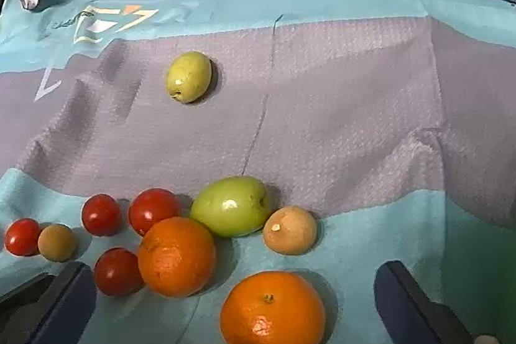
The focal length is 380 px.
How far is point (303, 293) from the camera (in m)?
0.15
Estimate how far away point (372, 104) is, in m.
0.23
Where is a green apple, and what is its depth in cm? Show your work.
Pixel: (233, 206)
Edge pixels: (189, 214), (269, 200)
Size in pixels = √((269 − 189)² + (214 − 200)²) = 81 px
Physical size ≈ 4.6 cm
Distance from the camera = focal length × physical size ÷ size in pixels = 380 × 4.6 ÷ 81 = 21.6 cm
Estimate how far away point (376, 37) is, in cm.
26.7
